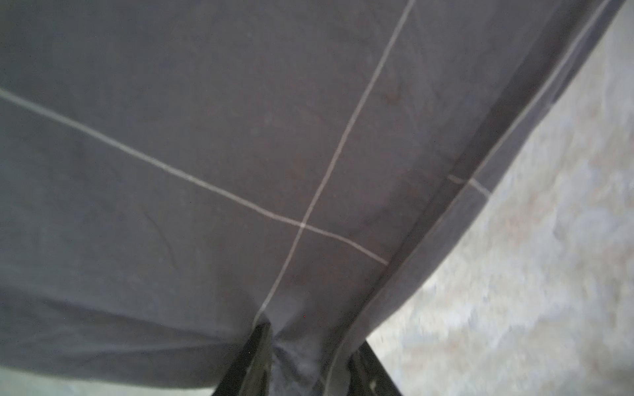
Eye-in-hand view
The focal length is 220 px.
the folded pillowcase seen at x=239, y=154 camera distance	7.5 cm.
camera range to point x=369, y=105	7.7 cm.
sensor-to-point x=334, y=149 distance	8.0 cm.
